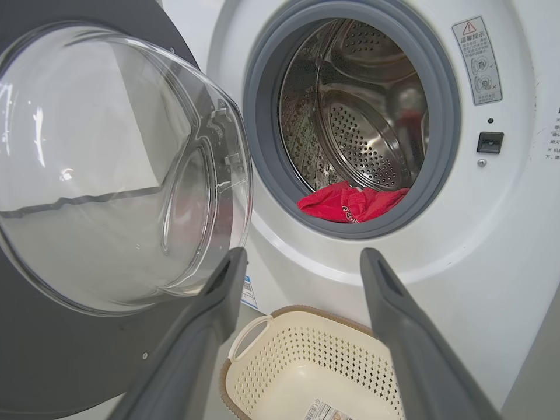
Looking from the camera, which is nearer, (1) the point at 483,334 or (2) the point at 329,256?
(1) the point at 483,334

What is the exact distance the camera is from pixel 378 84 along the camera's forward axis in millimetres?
699

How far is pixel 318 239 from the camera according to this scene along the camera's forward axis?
0.515 m

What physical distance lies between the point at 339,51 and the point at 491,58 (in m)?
0.525

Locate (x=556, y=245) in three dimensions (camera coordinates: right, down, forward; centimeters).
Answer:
(28.7, 3.6, 27.4)

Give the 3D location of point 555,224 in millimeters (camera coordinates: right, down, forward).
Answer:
(279, 14, 269)

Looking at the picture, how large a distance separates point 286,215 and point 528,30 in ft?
1.327

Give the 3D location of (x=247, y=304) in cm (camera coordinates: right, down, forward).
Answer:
(-8.9, 25.3, 75.6)

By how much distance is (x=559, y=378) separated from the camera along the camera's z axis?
0.480m

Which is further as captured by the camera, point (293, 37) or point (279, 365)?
point (279, 365)

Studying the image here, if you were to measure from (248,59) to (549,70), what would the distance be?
0.377 m

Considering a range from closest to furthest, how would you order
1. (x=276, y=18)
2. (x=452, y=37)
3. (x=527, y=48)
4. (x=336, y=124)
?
(x=527, y=48) < (x=452, y=37) < (x=276, y=18) < (x=336, y=124)

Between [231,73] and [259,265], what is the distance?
0.377m

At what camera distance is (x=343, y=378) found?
547 millimetres

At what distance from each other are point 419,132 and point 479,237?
0.411 m

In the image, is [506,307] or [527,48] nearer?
[527,48]

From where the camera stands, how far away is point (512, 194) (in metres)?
0.289

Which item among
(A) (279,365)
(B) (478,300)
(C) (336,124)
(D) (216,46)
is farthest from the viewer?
(C) (336,124)

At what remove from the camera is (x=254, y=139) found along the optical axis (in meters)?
0.510

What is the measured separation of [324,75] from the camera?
2.562ft

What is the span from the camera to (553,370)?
0.495 meters

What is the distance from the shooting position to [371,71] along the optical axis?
697 mm

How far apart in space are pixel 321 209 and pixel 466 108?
0.864ft
